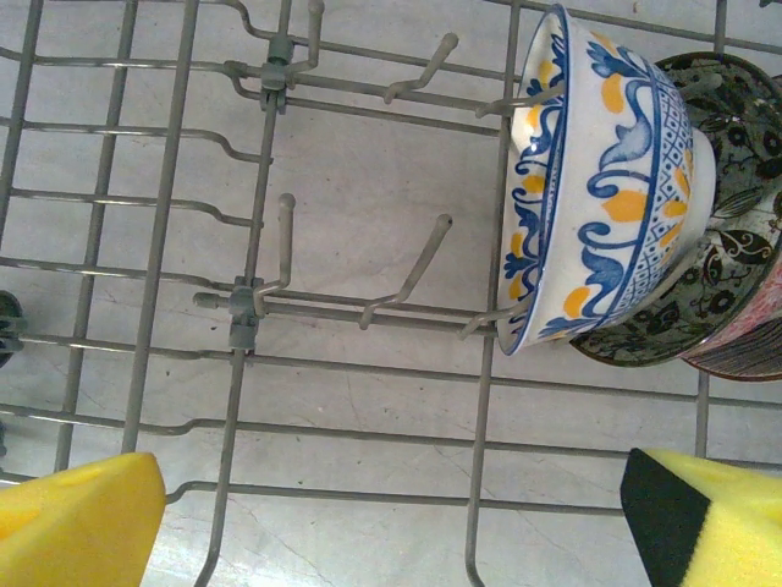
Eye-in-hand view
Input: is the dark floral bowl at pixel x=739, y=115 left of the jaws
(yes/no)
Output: No.
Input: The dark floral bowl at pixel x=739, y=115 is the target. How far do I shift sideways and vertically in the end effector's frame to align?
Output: 134 millimetres right, 54 millimetres up.
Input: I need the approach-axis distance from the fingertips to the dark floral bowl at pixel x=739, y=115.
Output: 127 millimetres.
